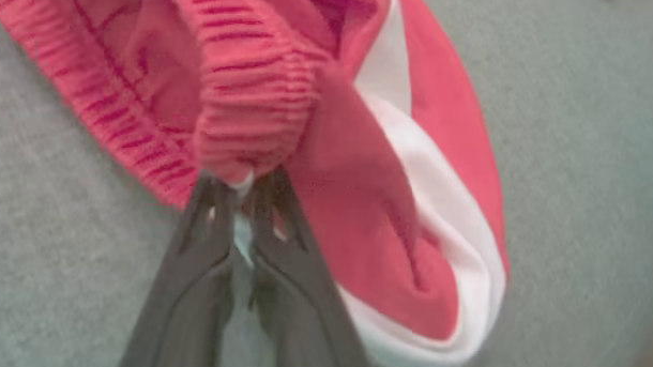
the depth at pixel <639, 316>?
a) 23.2 centimetres
b) 11.7 centimetres
c) 5.9 centimetres
d) 3.0 centimetres
=> a) 23.2 centimetres
Less than 6.2 centimetres from the camera: is that where pixel <63, 122> is?
a) Yes
b) No
=> b) No
What's the z-distance of pixel <10, 67> from the camera?
a) 12.1 centimetres
b) 7.3 centimetres
=> a) 12.1 centimetres
